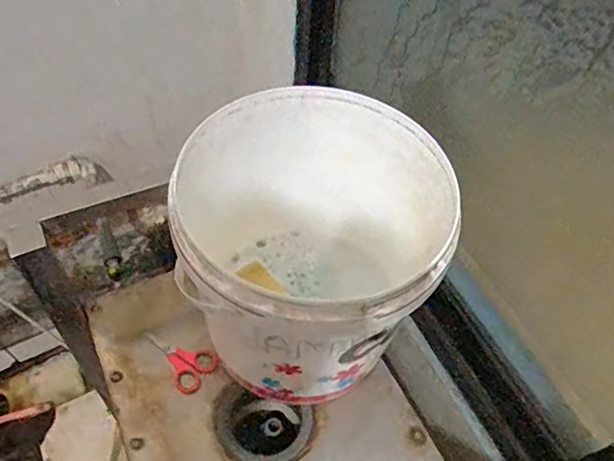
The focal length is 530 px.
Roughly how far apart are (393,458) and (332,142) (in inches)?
16.76

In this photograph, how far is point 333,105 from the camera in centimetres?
68.2

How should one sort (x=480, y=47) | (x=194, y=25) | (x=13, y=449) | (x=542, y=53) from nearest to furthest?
(x=542, y=53) < (x=480, y=47) < (x=194, y=25) < (x=13, y=449)

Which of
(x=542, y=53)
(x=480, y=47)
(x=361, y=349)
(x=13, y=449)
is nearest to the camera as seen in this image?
(x=542, y=53)

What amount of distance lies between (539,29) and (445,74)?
0.483 ft

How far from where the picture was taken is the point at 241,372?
0.73 metres

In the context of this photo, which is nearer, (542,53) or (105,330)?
(542,53)

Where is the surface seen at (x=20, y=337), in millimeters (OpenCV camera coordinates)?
(-698, 261, 1302)

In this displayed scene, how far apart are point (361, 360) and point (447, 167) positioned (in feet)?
0.81

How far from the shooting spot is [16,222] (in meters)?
1.09

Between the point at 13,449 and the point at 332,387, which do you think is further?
the point at 13,449

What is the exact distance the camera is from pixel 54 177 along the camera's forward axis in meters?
1.07

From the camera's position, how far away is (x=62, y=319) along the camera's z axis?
4.473 ft

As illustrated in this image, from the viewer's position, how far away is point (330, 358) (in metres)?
0.60

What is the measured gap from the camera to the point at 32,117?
994mm

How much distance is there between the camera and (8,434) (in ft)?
4.43

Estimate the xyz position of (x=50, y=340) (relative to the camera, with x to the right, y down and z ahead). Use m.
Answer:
(-0.665, 0.285, 1.385)

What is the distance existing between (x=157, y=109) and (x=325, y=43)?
473 millimetres

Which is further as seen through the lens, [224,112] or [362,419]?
[362,419]

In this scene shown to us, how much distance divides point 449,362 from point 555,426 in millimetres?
159

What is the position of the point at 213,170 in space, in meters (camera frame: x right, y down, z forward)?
(-0.122, -0.077, 0.693)

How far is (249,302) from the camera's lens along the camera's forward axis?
50.0cm

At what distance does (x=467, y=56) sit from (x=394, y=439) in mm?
489
